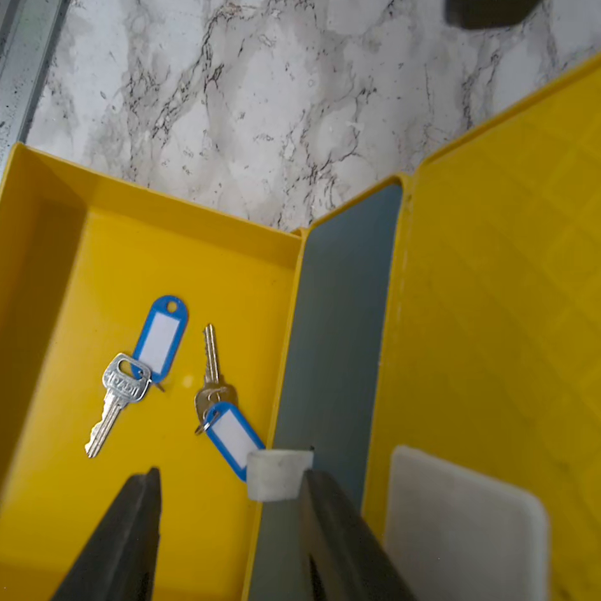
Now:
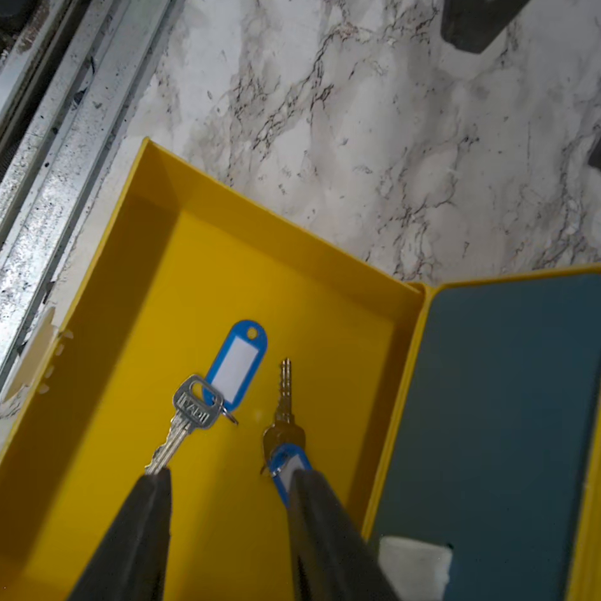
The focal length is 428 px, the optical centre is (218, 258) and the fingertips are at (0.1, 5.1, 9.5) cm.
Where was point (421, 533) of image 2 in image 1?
[294, 443]
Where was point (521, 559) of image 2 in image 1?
[348, 440]
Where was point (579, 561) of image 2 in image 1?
[374, 426]
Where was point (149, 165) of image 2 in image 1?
[32, 169]
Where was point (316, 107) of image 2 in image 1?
[209, 88]
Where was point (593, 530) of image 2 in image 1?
[381, 397]
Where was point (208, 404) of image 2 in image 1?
[137, 378]
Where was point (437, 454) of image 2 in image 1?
[307, 373]
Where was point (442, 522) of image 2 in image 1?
[310, 427]
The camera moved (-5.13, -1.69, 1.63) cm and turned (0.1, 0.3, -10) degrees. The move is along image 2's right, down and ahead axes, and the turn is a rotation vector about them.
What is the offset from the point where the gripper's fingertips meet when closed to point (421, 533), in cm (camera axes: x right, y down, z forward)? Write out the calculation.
Same point in image 1: (294, 443)
Lens distortion: small
Corrected for the turn = (294, 443) rotated by (-0.1, -0.3, 10) degrees = (258, 454)
Parallax in x = 258 - 421 = -163 px
Pixels from centre = 258 - 218 = 40 px
Depth = (focal length * move right - pixels from centre * move ahead) / parallax = (428 * (-5.13) - 40 * 1.63) / (-163) = (-2195.64 - 65.2) / (-163) = -2260.84 / (-163) = 13.9 cm
Right of the camera: about 6.6 cm
Down from the camera: about 8.4 cm
Offset = (right, down, depth) - fingertips = (6.6, 8.4, 13.9) - (0.1, 5.1, 9.5) = (6.5, 3.3, 4.4) cm
Between the fingers? no
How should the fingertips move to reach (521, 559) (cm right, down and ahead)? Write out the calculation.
Same point in image 1: (348, 440)
Lens distortion: small
Corrected for the turn = (348, 440) rotated by (-0.1, -0.3, 10) degrees = (312, 460)
Parallax in x = 312 - 521 = -209 px
Pixels from centre = 312 - 218 = 94 px
Depth = (focal length * move right - pixels from centre * move ahead) / parallax = (428 * (-5.13) - 94 * 1.63) / (-209) = (-2195.64 - 153.22) / (-209) = -2348.86 / (-209) = 11.2 cm
Right of the camera: about 7.9 cm
Down from the camera: about 7.4 cm
Offset = (right, down, depth) - fingertips = (7.9, 7.4, 11.2) - (0.1, 5.1, 9.5) = (7.8, 2.3, 1.7) cm
Between the fingers? no
